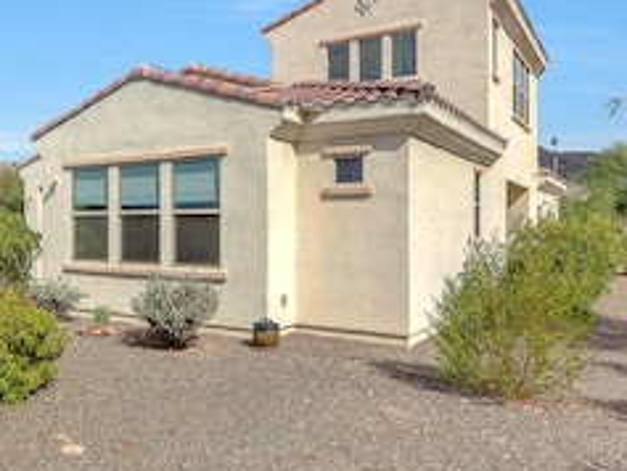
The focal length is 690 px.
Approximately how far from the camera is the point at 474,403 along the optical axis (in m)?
8.72

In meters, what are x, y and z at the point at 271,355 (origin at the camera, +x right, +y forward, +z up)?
(-0.72, 10.65, -1.80)

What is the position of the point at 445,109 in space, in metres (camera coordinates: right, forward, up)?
(1.99, 12.47, 2.09)

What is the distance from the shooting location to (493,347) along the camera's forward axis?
880 cm

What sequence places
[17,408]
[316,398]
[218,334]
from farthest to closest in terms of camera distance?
[218,334] > [316,398] > [17,408]

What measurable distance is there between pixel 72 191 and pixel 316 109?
16.8 feet

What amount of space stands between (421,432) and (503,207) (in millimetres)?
12830

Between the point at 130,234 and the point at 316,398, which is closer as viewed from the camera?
the point at 316,398

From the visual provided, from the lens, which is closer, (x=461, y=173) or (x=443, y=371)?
(x=443, y=371)

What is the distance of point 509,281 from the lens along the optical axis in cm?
899

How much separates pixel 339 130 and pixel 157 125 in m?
3.22

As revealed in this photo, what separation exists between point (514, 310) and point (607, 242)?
26.5 ft

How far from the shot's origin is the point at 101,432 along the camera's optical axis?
655 cm

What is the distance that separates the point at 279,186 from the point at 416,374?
3.78m

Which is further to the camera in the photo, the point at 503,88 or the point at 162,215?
the point at 503,88

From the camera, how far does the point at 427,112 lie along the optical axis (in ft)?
38.1

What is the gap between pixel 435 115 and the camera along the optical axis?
12.0 metres

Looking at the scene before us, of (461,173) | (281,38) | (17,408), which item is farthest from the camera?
(281,38)

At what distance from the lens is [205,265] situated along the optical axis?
1215 cm

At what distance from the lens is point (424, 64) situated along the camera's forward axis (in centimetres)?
1692

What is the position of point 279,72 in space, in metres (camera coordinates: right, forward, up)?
(-1.01, 17.97, 4.13)

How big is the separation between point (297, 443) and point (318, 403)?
1400 mm

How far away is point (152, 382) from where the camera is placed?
864 cm
